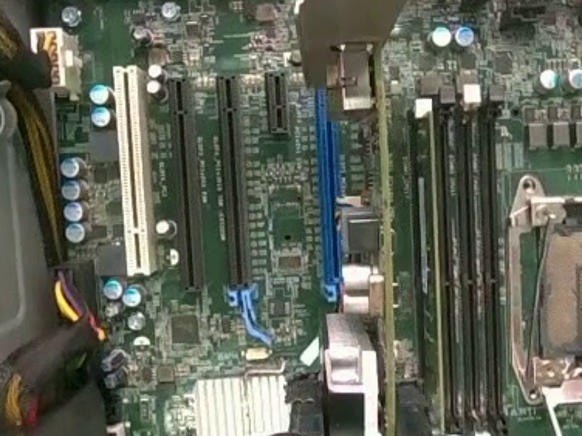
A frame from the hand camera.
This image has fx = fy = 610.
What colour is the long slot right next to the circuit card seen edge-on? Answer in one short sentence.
The slot next to the card is blue.

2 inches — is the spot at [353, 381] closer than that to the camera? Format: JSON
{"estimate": false}

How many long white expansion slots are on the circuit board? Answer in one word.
One

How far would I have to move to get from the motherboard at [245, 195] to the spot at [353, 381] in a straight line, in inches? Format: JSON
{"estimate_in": 5.6}

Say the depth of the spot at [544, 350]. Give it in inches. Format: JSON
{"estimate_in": 10.5}

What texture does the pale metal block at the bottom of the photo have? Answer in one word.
Ribbed

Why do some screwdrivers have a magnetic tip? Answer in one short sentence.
A magnetic tip holds steel screws in place so they don't drop while being fitted or removed.

